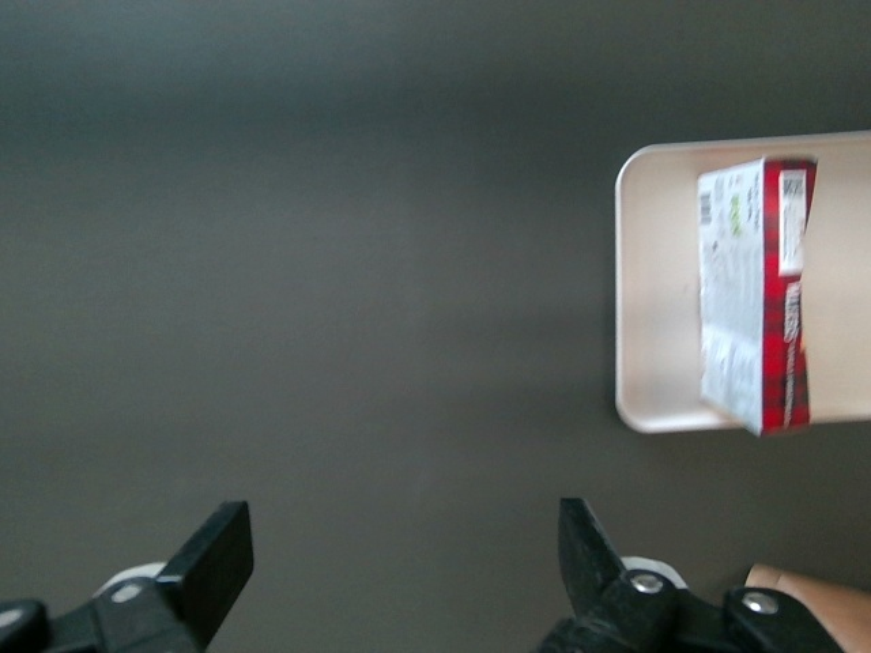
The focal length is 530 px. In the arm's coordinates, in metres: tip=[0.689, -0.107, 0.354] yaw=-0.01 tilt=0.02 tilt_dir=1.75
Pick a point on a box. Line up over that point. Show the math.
Box: pixel (757, 294)
Spot straight below the gripper: (425, 333)
Gap right in the image ≈ 0.266 m
Gap up in the image ≈ 0.041 m
Image right, in the arm's axes = (cos(yaw), sin(yaw)) = (cos(-0.01), sin(-0.01)) = (1.000, -0.010)
Image up, in the arm's axes = (-sin(yaw), cos(yaw)) = (0.010, 1.000)
Move = gap right * image right + gap up * image up = 0.266 * (1.000, -0.010) + 0.041 * (0.010, 1.000) = (0.266, 0.038) m
New position = tip + move = (0.689, -0.107) + (0.266, 0.038) = (0.955, -0.069) m
Distance to move = sqrt(0.266^2 + 0.038^2) = 0.269 m
Lined up already (within 0.02 m)? 0.269 >= 0.02, so no
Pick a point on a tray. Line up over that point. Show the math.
Tray: pixel (652, 286)
Spot straight below the gripper: (425, 333)
Gap right in the image ≈ 0.218 m
Gap up in the image ≈ 0.043 m
Image right, in the arm's axes = (cos(yaw), sin(yaw)) = (cos(-0.01), sin(-0.01)) = (1.000, -0.010)
Image up, in the arm's axes = (-sin(yaw), cos(yaw)) = (0.010, 1.000)
Move = gap right * image right + gap up * image up = 0.218 * (1.000, -0.010) + 0.043 * (0.010, 1.000) = (0.218, 0.041) m
New position = tip + move = (0.689, -0.107) + (0.218, 0.041) = (0.907, -0.066) m
Distance to move = sqrt(0.218^2 + 0.041^2) = 0.222 m
Lined up already (within 0.02 m)? 0.222 >= 0.02, so no
